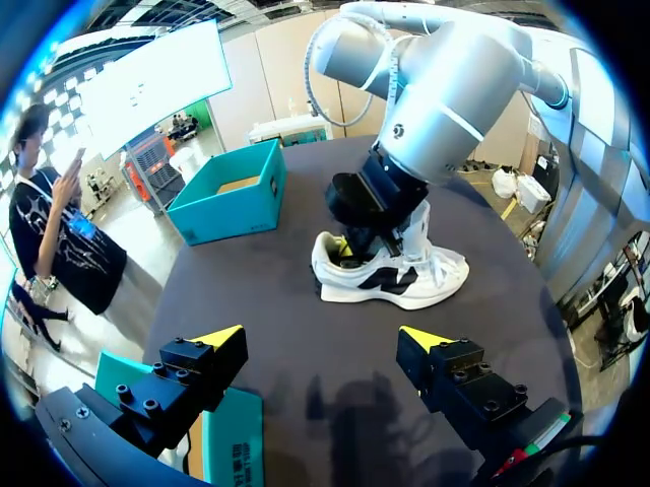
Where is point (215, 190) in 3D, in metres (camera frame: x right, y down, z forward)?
(-0.432, -0.235, 0.769)

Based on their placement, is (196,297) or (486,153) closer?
(196,297)

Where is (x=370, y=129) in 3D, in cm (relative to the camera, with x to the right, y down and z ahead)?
(50.8, -128.5, 202.4)

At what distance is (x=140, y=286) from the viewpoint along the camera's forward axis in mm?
1642

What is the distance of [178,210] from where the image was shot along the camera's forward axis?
47.8cm

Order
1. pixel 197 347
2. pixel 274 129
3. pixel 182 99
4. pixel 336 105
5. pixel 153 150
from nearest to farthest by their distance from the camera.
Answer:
1. pixel 197 347
2. pixel 182 99
3. pixel 274 129
4. pixel 336 105
5. pixel 153 150

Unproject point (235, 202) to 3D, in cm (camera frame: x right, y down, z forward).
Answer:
(-21.4, -11.2, 48.5)

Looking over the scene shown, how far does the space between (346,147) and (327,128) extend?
1005 mm

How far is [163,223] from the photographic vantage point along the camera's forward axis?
2.43 m

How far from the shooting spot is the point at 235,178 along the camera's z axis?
0.81m

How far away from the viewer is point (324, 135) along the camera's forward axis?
1868 mm

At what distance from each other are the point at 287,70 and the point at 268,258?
90.56 inches

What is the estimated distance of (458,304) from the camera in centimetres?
33.3

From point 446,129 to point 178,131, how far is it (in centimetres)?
743.0

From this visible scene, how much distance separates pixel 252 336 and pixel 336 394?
184 mm

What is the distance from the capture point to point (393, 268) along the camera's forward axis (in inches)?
12.46

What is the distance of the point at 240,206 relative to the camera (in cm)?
49.5

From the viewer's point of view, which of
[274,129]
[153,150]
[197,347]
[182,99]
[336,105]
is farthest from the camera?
[153,150]

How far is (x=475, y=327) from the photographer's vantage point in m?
0.29

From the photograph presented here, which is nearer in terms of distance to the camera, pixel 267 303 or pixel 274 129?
pixel 267 303

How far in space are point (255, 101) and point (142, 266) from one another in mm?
2340

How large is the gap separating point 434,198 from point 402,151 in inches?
17.75
